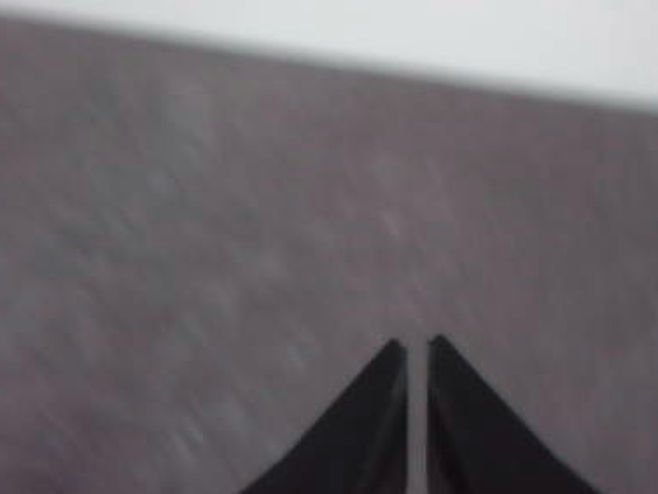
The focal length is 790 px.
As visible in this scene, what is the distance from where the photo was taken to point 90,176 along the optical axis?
0.523 meters

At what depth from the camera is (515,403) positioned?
1.237 feet

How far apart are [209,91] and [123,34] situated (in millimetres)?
145

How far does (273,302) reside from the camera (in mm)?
429

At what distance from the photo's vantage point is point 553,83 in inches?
27.16

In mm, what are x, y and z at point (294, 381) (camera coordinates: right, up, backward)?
(-15, -63, -382)

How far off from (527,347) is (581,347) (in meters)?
0.030

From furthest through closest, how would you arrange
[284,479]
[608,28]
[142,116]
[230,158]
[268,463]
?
[608,28] > [142,116] > [230,158] > [268,463] > [284,479]

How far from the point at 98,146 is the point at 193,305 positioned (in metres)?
0.187

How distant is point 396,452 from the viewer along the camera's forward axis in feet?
0.347

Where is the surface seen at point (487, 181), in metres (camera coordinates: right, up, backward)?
(0.112, 0.046, -0.551)

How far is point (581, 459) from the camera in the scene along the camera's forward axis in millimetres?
351

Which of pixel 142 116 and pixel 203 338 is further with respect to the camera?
pixel 142 116

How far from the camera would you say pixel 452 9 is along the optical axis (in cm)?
67.7

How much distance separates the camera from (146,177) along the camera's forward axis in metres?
0.526

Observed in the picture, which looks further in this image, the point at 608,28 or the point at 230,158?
the point at 608,28

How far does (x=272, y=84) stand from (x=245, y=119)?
72 mm

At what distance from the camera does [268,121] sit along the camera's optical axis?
60.5 centimetres

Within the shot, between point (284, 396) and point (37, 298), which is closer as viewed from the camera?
point (284, 396)

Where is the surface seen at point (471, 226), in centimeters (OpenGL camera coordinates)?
(9.2, 1.3, -50.2)

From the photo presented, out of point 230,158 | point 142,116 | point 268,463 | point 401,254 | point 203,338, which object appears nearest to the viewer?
point 268,463

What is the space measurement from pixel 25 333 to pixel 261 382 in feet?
0.381

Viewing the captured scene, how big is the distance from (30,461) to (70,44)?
462 mm
